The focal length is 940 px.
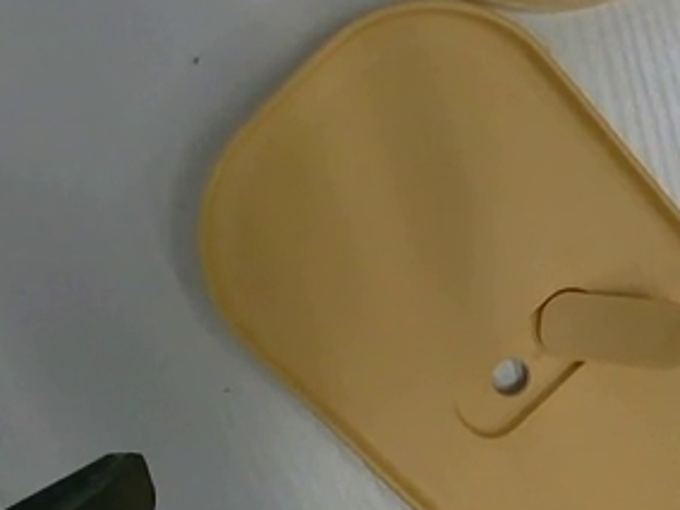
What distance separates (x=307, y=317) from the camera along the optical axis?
0.777 ft

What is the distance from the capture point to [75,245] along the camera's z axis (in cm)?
23.4

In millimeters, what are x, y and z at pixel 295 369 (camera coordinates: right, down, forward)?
(-11, 29, 238)

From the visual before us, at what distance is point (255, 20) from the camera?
231 millimetres

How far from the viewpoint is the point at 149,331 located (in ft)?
0.783

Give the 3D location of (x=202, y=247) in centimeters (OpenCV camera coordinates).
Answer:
(-3.3, -0.1, 23.1)

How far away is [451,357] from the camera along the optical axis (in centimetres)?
24.1

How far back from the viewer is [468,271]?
23.8 centimetres

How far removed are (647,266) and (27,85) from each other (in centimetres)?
15.9

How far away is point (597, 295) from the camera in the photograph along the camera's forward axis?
23.8 cm

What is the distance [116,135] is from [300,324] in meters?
0.063

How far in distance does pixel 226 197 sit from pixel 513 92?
0.075 m

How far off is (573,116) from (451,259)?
0.153 feet

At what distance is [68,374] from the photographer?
238mm

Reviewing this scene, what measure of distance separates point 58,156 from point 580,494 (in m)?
0.161

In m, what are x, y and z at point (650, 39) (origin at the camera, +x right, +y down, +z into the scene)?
(0.079, -0.054, 0.239)

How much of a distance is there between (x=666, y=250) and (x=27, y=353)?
0.165 m

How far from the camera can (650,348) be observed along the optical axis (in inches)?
9.31
